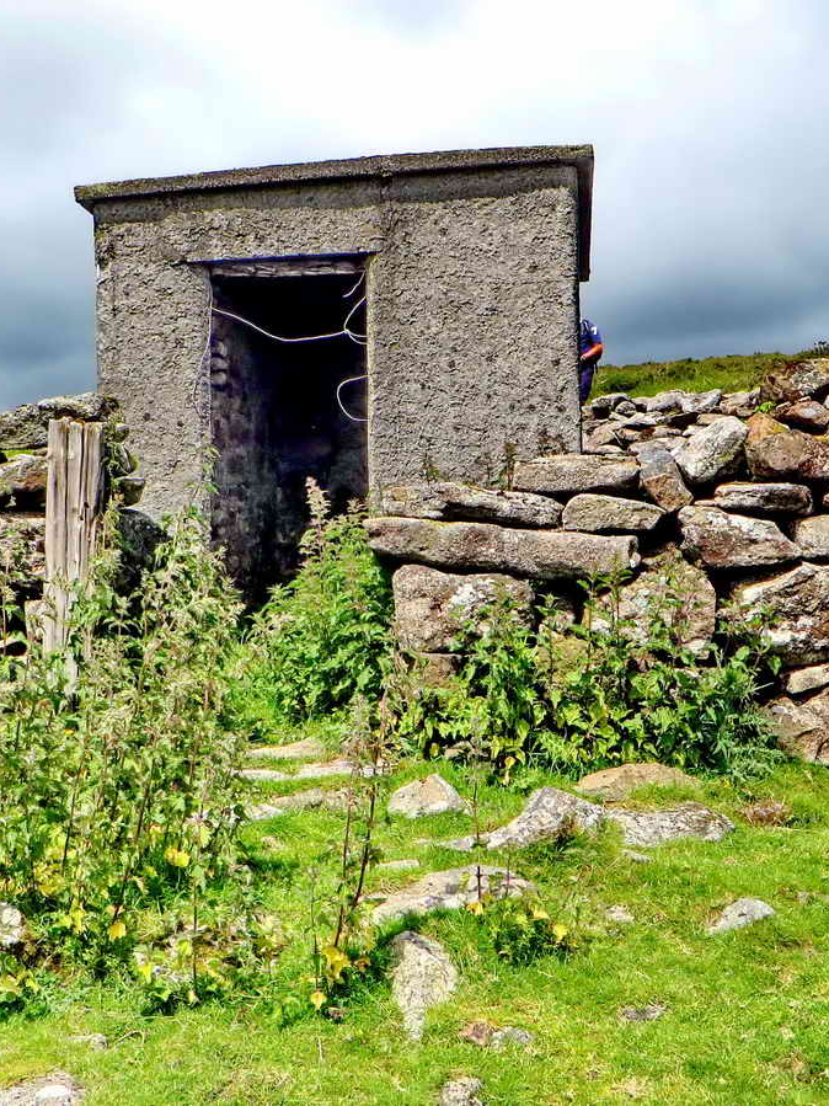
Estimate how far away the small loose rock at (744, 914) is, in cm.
558.2
